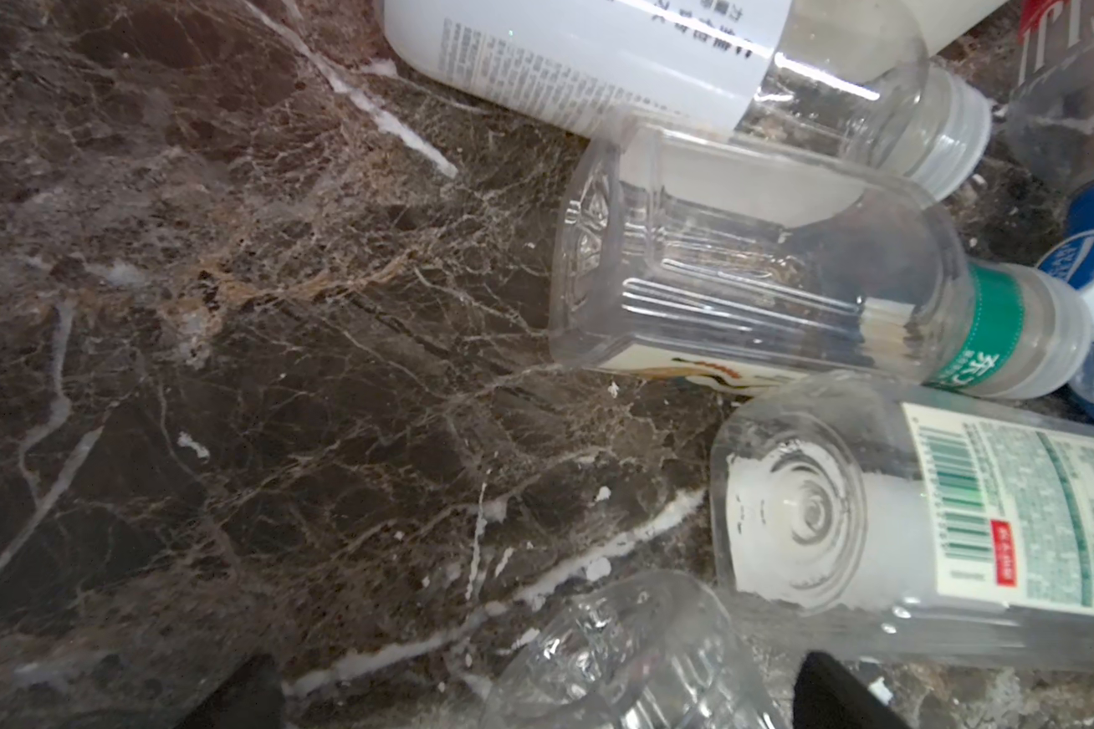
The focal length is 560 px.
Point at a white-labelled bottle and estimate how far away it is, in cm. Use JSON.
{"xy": [931, 523], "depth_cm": 11.5}
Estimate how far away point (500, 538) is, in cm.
16.6
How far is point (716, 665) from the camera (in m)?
0.167
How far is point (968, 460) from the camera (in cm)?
12.3
